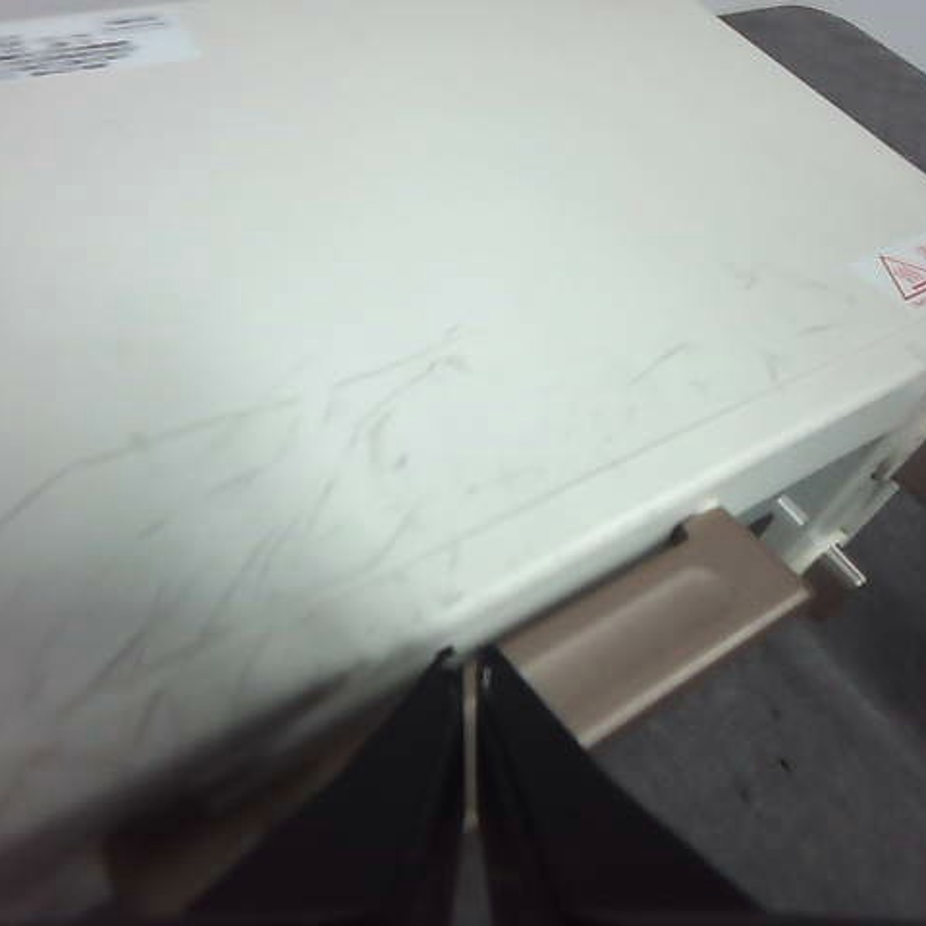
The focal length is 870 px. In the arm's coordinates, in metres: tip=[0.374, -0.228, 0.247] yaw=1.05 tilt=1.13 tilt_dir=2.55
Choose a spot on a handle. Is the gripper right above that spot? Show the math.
Handle: pixel (658, 637)
Where the gripper would land: (462, 674)
Offset right in the picture ≈ 0.041 m
Offset up in the picture ≈ 0.020 m
Picture right, in the arm's axes = (cos(yaw), sin(yaw)) = (cos(1.05), sin(1.05)) = (0.498, 0.867)
Picture up, in the arm's axes = (-sin(yaw), cos(yaw)) = (-0.867, 0.498)
Move = offset right × picture right + offset up × picture up = 0.041 × (0.498, 0.867) + 0.020 × (-0.867, 0.498) = (0.003, 0.046) m
Target = tip + move = (0.374, -0.228) + (0.003, 0.046) = (0.377, -0.182) m
Distance to move = √(0.003² + 0.046²) = 0.046 m
Lined up (within 0.02 m)? 0.046 ≥ 0.02, so no
